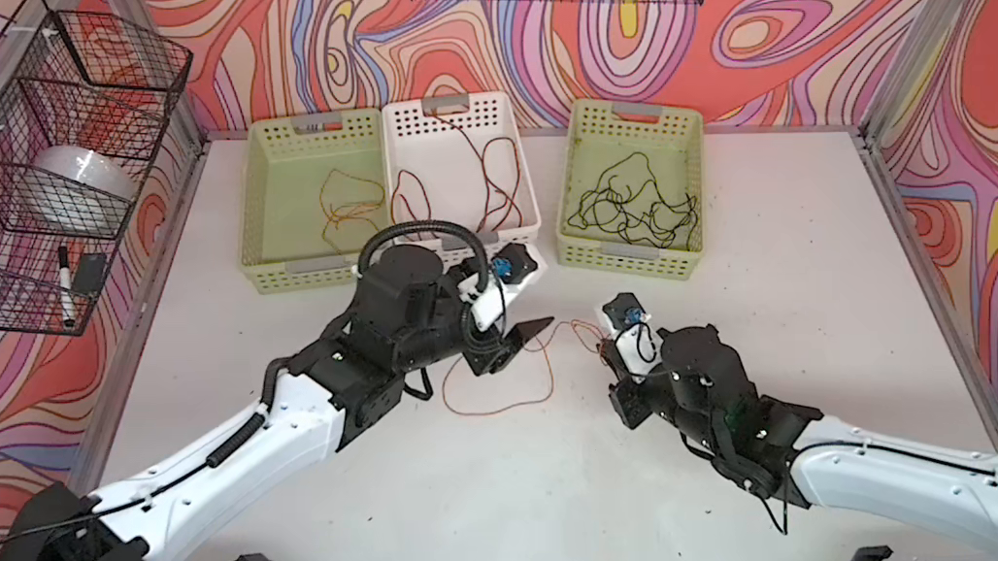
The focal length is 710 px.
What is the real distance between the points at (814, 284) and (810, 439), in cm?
49.4
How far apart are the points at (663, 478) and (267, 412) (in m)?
0.533
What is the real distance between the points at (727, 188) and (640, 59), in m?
0.258
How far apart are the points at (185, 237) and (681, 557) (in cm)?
82.6
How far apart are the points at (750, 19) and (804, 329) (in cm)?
48.9
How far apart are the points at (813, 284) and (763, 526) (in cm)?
37.9
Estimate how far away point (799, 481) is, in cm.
60.1
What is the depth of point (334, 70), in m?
1.181
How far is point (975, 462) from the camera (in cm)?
50.3
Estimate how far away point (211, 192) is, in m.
1.156
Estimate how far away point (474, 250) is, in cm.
60.8
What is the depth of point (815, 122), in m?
1.304
